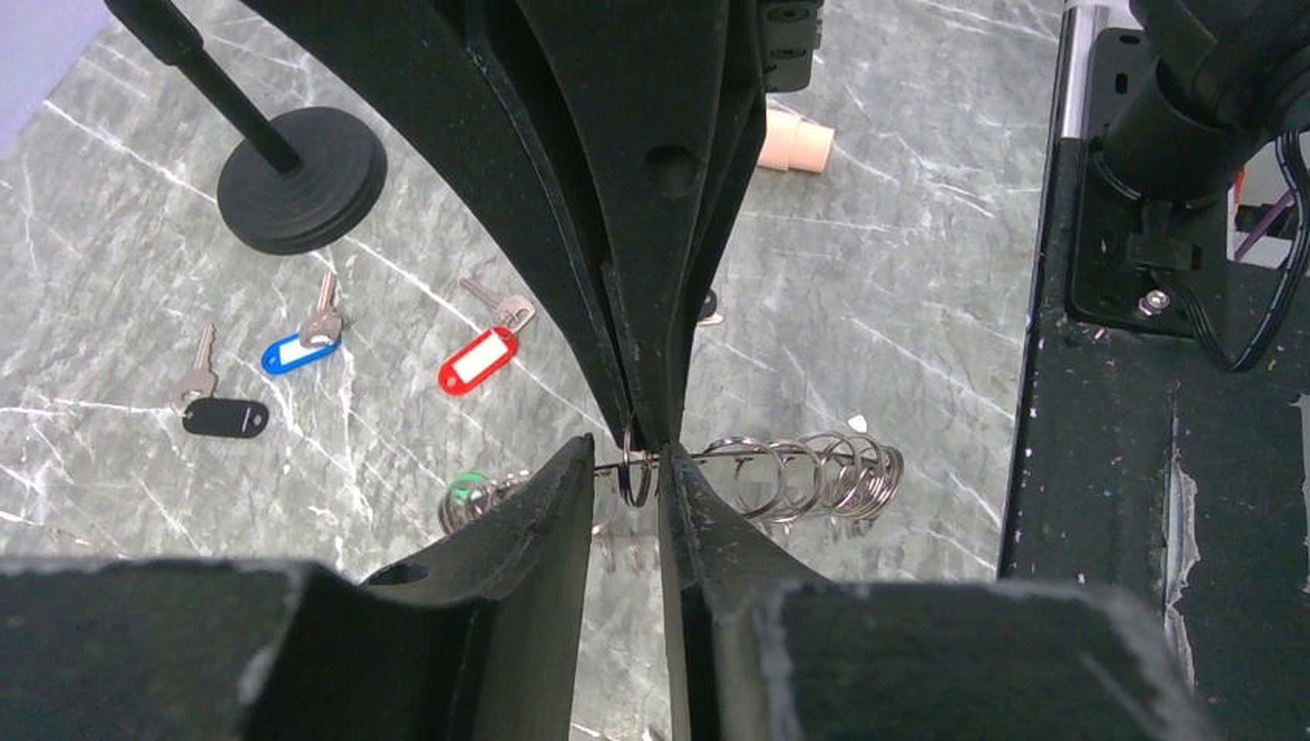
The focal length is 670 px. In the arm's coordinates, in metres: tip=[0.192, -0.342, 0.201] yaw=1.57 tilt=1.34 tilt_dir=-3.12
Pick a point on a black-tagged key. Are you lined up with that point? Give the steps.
Black-tagged key: pixel (215, 417)
Spot straight below the gripper: (626, 452)
Error right in the picture ≈ -0.268 m
Error up in the picture ≈ 0.091 m
Picture right, in the arm's axes = (cos(yaw), sin(yaw)) = (cos(1.57), sin(1.57)) = (0.001, 1.000)
Picture up, in the arm's axes = (-sin(yaw), cos(yaw)) = (-1.000, 0.001)
Move = error right × picture right + error up × picture up = -0.268 × (0.001, 1.000) + 0.091 × (-1.000, 0.001) = (-0.091, -0.268) m
Target = tip + move = (0.192, -0.342) + (-0.091, -0.268) = (0.101, -0.610) m
Length of the move = √((-0.091)² + (-0.268)²) = 0.283 m
Lined up (within 0.02 m)? 0.283 ≥ 0.02, so no
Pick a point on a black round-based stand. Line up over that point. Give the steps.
Black round-based stand: pixel (292, 209)
Spot straight below the gripper: (626, 452)
Error right in the picture ≈ -0.243 m
Error up in the picture ≈ 0.223 m
Picture right, in the arm's axes = (cos(yaw), sin(yaw)) = (cos(1.57), sin(1.57)) = (0.001, 1.000)
Picture up, in the arm's axes = (-sin(yaw), cos(yaw)) = (-1.000, 0.001)
Move = error right × picture right + error up × picture up = -0.243 × (0.001, 1.000) + 0.223 × (-1.000, 0.001) = (-0.223, -0.243) m
Target = tip + move = (0.192, -0.342) + (-0.223, -0.243) = (-0.031, -0.585) m
Length of the move = √((-0.223)² + (-0.243)²) = 0.330 m
Already lined up (within 0.02 m)? 0.330 ≥ 0.02, so no
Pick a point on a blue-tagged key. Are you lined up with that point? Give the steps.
Blue-tagged key: pixel (288, 354)
Spot straight below the gripper: (626, 452)
Error right in the picture ≈ -0.233 m
Error up in the picture ≈ 0.129 m
Picture right, in the arm's axes = (cos(yaw), sin(yaw)) = (cos(1.57), sin(1.57)) = (0.001, 1.000)
Picture up, in the arm's axes = (-sin(yaw), cos(yaw)) = (-1.000, 0.001)
Move = error right × picture right + error up × picture up = -0.233 × (0.001, 1.000) + 0.129 × (-1.000, 0.001) = (-0.129, -0.233) m
Target = tip + move = (0.192, -0.342) + (-0.129, -0.233) = (0.063, -0.575) m
Length of the move = √((-0.129)² + (-0.233)²) = 0.266 m
Lined up (within 0.02 m)? 0.266 ≥ 0.02, so no
